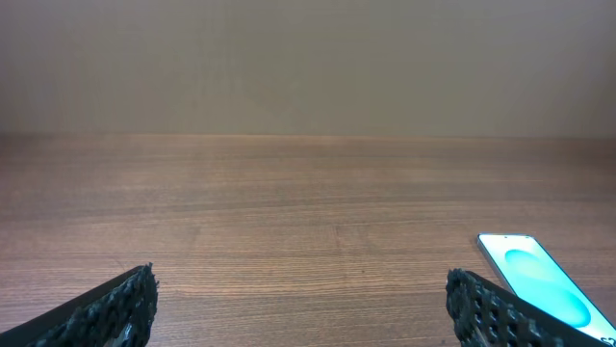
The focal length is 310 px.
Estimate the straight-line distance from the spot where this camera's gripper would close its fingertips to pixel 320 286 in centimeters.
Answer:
22.7

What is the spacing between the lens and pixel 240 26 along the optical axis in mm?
525

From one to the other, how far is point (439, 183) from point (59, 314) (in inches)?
19.55

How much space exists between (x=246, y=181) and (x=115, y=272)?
0.208 metres

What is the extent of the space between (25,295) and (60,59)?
0.430 metres

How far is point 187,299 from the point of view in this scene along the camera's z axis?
289 millimetres

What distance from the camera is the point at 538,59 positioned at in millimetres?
589

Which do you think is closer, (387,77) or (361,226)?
(361,226)

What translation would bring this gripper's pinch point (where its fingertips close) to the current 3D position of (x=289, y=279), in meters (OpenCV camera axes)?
(-0.019, 0.072, 0.220)

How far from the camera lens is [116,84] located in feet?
1.835

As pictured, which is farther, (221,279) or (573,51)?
(573,51)

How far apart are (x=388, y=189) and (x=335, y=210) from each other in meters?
0.101

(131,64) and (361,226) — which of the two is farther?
(131,64)

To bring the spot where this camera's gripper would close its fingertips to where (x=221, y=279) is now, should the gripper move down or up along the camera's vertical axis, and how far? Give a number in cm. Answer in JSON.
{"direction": "down", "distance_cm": 7.1}

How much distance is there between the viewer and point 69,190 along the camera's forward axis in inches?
16.98

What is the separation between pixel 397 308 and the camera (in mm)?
290

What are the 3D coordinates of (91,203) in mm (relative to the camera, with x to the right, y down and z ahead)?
(-286, 39, 408)

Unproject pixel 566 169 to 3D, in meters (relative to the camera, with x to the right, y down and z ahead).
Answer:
(0.460, -0.010, 0.550)

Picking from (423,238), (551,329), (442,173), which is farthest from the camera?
(442,173)

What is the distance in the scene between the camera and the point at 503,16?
54.5cm

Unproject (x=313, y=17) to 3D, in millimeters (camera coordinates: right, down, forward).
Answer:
(8, -265, 526)

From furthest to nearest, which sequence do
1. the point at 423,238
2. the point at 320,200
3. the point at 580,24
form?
the point at 580,24 → the point at 320,200 → the point at 423,238

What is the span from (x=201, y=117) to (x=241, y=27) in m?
0.182

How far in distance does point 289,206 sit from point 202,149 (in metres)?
0.229

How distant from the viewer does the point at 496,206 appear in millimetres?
440

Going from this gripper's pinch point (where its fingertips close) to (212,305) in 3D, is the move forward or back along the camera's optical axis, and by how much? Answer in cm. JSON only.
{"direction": "forward", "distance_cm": 19.0}

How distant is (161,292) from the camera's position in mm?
294
